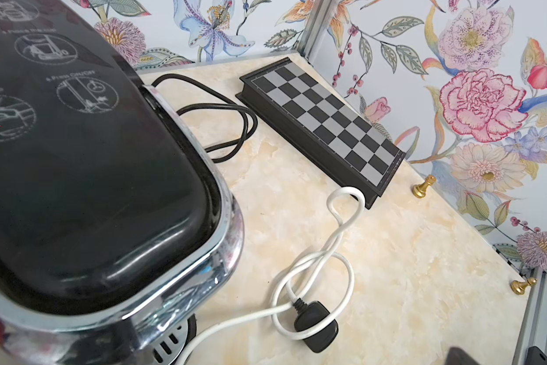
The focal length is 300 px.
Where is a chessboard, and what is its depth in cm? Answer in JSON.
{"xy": [332, 135], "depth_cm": 53.8}
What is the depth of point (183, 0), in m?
0.488
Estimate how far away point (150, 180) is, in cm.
12.1
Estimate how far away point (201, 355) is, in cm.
29.9
